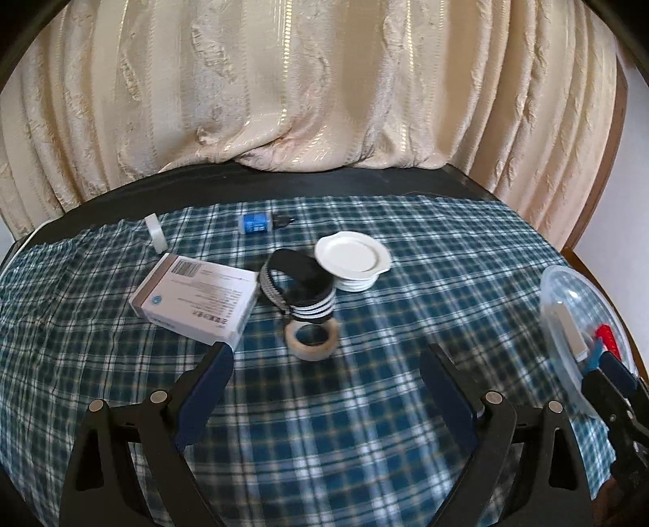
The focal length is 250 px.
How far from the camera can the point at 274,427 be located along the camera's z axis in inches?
5.08

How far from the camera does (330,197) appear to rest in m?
0.327

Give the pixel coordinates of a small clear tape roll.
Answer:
(156,232)

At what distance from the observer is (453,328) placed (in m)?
0.190

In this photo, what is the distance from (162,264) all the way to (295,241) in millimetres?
134

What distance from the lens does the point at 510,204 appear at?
2.319 ft

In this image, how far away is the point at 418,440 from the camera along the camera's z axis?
126 millimetres

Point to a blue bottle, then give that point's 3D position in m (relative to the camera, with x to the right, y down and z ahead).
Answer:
[254, 224], at (-0.072, -0.052, 0.246)

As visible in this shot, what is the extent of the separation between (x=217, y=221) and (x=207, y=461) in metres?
0.248

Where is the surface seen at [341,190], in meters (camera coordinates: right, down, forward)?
(0.024, -0.121, 0.344)

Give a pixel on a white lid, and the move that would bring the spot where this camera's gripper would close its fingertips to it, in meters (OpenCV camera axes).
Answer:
[352, 260], offset (0.023, -0.048, 0.080)

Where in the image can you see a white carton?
[196,300]

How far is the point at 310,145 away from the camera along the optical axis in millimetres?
372

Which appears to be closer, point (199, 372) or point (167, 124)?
point (199, 372)

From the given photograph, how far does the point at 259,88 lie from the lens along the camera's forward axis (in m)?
0.305

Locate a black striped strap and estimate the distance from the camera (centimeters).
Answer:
(298, 290), 20.7 centimeters

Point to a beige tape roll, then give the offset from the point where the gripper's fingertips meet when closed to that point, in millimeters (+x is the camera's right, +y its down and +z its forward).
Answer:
(311, 335), offset (-10, 8, 48)

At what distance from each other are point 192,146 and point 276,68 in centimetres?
18.8

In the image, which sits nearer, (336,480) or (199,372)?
(199,372)

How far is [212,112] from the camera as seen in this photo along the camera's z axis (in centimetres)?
30.4

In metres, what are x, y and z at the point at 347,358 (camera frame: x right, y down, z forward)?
(0.016, 0.058, 0.167)

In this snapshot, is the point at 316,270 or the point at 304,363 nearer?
the point at 304,363

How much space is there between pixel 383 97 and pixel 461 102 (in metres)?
0.226
